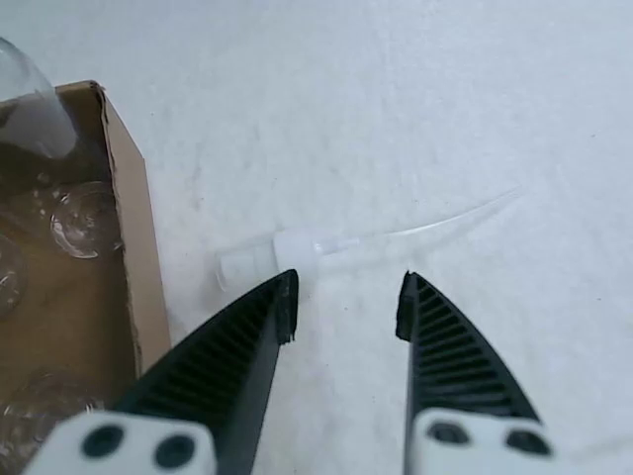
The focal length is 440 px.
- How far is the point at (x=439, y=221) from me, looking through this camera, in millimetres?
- Approximately 219 millimetres
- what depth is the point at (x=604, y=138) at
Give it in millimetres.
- Approximately 244 millimetres
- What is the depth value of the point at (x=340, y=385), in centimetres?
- Approximately 18.4 centimetres
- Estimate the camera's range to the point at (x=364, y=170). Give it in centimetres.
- Approximately 23.2 centimetres
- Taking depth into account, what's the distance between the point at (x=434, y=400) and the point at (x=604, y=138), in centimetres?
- Approximately 21.9 centimetres
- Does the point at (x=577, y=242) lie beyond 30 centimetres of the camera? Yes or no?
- No
